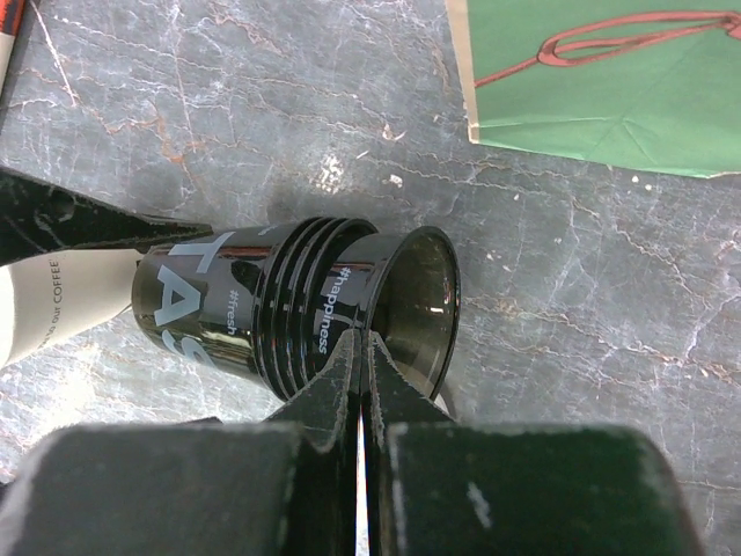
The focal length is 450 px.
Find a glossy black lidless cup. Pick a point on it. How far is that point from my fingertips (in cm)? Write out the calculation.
Where the fingertips would meet: pixel (362, 342), depth ≈ 14.9 cm
Glossy black lidless cup: pixel (256, 304), depth ≈ 17.7 cm
Ahead = object depth - fingertip depth = 17.7 - 14.9 = 2.8 cm
Right of the fingertips ≈ -4.2 cm
Down from the fingertips ≈ -1.1 cm
Total distance = √(ahead² + right² + down²) = √(2.8² + (-4.2)² + (-1.1)²) = 5.2 cm
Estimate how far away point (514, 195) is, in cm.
23.1
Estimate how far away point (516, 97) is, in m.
0.139
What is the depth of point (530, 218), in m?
0.231
